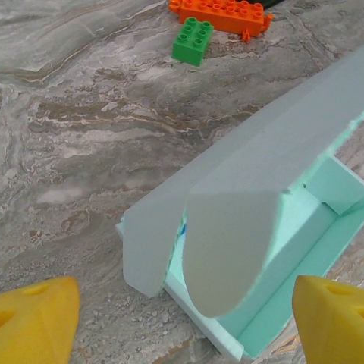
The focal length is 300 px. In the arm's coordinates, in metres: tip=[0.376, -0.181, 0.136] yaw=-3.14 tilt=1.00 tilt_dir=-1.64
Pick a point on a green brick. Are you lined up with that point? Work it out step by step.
Green brick: pixel (192, 42)
Going straight down, the gripper lands at: (167, 329)
Gap right in the image ≈ 0.017 m
Gap up in the image ≈ 0.261 m
Image right, in the arm's axes = (cos(yaw), sin(yaw)) = (cos(-3.14), sin(-3.14)) = (-1.000, -0.002)
Image up, in the arm's axes = (-sin(yaw), cos(yaw)) = (0.002, -1.000)
Move = gap right · image right + gap up · image up = 0.017 · (-1.000, -0.002) + 0.261 · (0.002, -1.000) = (-0.016, -0.261) m
New position = tip + move = (0.376, -0.181) + (-0.016, -0.261) = (0.360, -0.442) m
Distance to move = √((-0.016)² + (-0.261)²) = 0.261 m
Lined up (within 0.02 m)? 0.261 ≥ 0.02, so no
